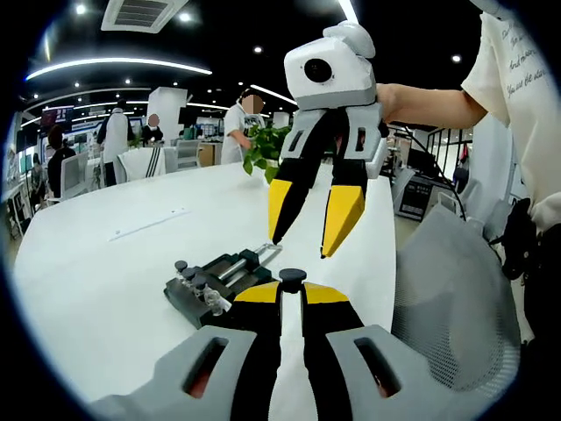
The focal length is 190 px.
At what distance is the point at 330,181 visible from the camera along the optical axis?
1151 mm

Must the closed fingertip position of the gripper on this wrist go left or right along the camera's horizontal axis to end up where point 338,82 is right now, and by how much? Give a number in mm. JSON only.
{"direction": "right", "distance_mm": 39}

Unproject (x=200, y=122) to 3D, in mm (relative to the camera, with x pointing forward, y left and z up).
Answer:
(5008, 2735, 2603)

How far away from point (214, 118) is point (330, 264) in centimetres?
623.7

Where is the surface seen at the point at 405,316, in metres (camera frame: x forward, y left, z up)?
(0.234, -0.209, -0.197)

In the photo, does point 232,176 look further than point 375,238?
Yes

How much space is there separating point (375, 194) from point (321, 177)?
1.292 feet

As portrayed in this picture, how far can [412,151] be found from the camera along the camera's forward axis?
9.723 feet

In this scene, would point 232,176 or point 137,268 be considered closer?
point 137,268

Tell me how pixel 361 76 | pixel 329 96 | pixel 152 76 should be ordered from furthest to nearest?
pixel 152 76 → pixel 329 96 → pixel 361 76

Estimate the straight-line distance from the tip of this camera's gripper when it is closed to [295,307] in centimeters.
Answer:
16.7

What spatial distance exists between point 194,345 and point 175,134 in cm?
495.5

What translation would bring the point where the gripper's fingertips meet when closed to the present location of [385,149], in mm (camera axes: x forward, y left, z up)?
(12, -74, 102)

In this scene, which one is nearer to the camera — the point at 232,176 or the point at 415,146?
the point at 232,176

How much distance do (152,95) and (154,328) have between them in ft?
18.13

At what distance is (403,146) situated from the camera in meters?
4.88

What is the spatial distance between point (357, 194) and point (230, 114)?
66.56 inches

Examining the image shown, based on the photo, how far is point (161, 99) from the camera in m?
3.33

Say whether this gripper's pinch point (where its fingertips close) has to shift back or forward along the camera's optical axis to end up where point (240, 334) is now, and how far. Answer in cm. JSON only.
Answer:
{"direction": "back", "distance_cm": 5.9}

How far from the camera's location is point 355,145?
13.1 centimetres

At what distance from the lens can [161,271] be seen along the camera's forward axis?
0.27 m

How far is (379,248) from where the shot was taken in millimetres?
436

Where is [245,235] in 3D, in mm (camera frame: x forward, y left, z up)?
(442, 100, -75)

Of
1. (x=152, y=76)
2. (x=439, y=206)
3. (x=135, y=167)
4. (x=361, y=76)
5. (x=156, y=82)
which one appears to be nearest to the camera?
(x=361, y=76)

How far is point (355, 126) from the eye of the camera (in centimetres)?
13.5

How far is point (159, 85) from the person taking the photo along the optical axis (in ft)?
10.49

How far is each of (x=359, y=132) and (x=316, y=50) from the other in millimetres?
76
